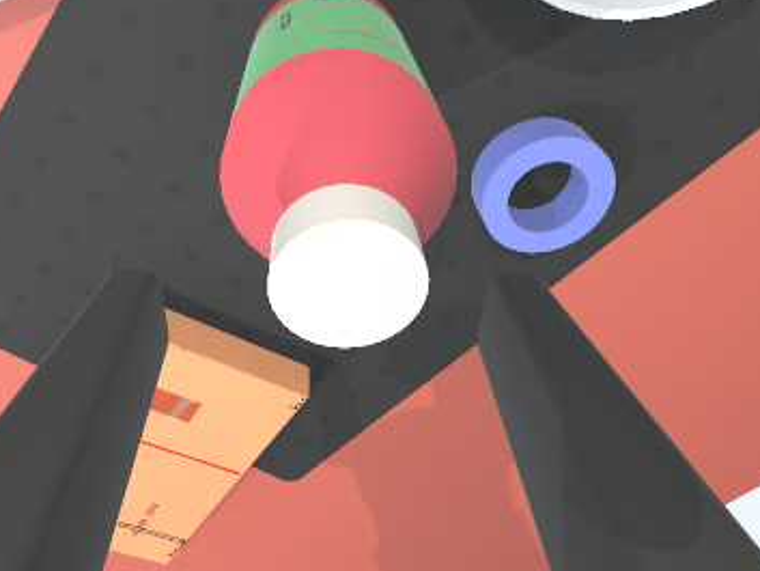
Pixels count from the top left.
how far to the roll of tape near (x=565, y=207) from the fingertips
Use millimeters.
181 mm.
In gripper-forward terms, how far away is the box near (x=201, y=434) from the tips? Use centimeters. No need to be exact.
13 cm.
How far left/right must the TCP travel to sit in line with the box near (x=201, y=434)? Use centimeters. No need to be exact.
6 cm to the left.
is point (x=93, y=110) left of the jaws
Yes.
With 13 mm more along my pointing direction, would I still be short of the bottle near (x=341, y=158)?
Yes.
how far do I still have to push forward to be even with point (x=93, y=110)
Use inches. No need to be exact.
6 in.
